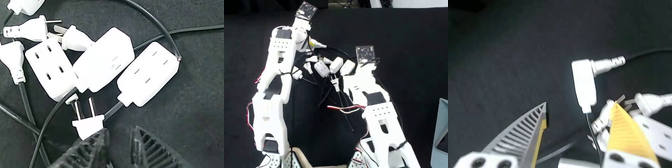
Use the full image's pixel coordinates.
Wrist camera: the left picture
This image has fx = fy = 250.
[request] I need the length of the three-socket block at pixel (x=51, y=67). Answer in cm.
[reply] 5.1cm
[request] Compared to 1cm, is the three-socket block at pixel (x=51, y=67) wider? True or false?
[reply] True
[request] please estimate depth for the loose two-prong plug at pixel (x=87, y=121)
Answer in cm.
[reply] 19.2cm
